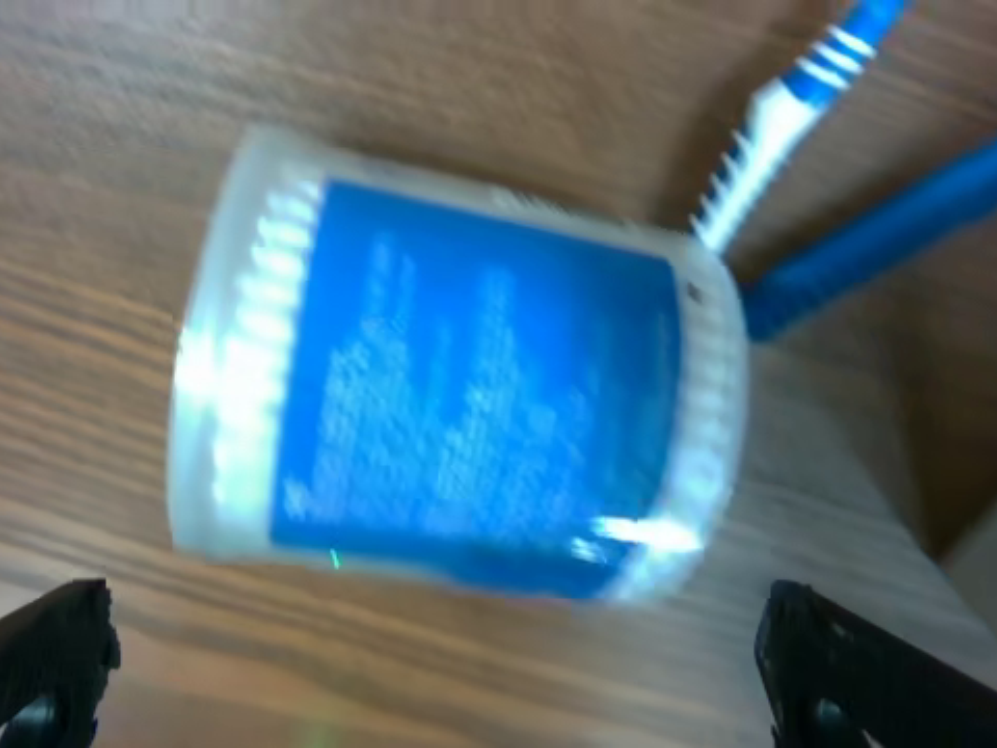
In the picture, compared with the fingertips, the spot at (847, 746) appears lower.
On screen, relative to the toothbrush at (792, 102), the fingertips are lower.
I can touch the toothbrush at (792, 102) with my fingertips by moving 7.2 centimetres to the right, 6.2 centimetres up and 7.6 centimetres forward.
